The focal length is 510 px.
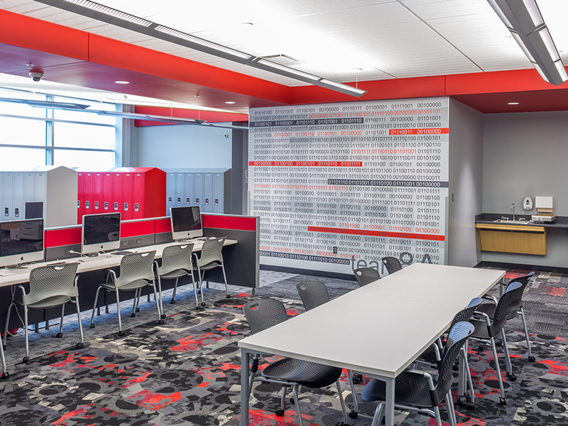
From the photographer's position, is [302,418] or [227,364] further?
[227,364]

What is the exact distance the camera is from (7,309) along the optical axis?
16.8 feet

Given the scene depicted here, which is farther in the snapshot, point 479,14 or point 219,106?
point 219,106

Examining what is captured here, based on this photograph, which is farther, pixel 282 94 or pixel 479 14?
pixel 282 94

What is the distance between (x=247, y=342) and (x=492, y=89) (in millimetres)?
5442

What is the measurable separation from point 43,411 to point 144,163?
11.1 meters

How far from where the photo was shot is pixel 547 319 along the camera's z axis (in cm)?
571

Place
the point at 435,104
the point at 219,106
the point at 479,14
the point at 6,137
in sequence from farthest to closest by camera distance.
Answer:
1. the point at 6,137
2. the point at 219,106
3. the point at 435,104
4. the point at 479,14

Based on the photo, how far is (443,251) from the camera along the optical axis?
7.19m

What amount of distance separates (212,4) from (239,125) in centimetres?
804

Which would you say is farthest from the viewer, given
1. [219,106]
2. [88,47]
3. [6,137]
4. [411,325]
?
[6,137]

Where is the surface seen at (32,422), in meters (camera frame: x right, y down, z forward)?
(-1.64, 1.37, 3.44)

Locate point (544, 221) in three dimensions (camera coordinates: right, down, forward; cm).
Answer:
(444, 14, 833)

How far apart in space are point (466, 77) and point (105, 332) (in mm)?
5562

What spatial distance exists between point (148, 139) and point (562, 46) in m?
10.9

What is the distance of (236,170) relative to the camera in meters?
12.6

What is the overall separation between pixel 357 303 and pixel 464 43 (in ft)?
10.6

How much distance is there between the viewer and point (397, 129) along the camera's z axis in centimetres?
744

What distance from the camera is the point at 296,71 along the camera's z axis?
568 centimetres

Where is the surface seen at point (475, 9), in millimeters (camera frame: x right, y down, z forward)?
(1608, -1709, 4138)

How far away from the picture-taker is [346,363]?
2.51 meters

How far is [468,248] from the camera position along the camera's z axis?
829 centimetres

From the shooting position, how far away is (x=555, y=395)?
3679mm
